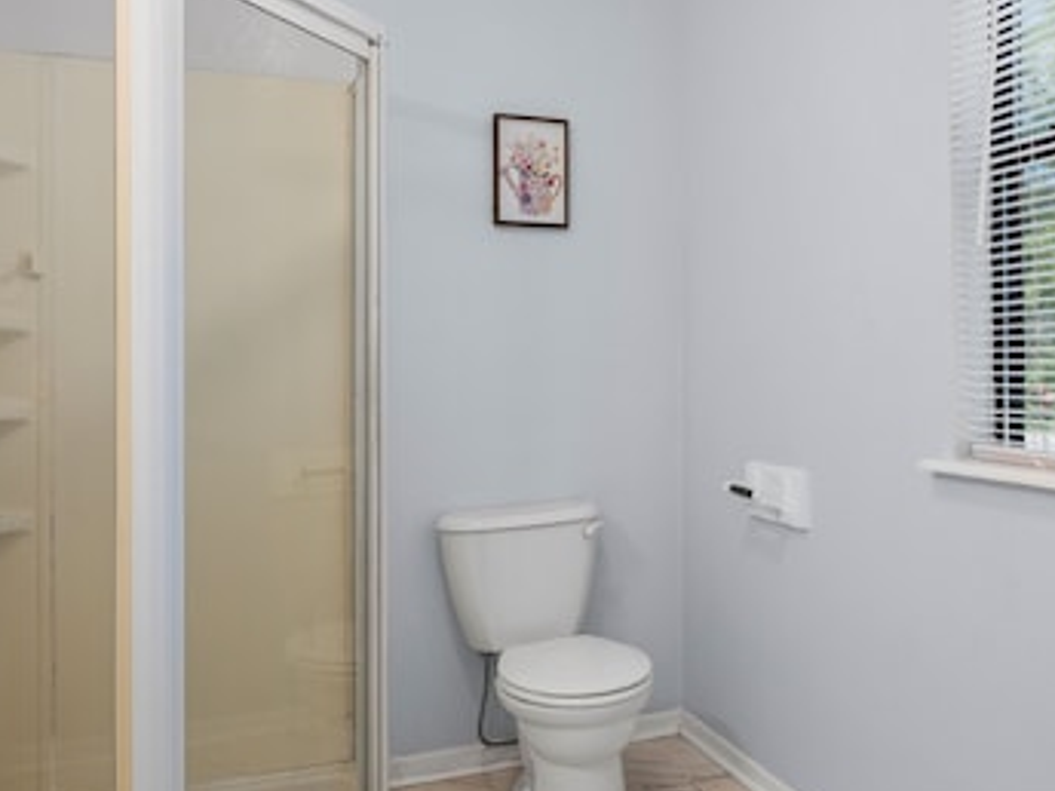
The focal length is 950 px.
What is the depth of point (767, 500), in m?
2.405
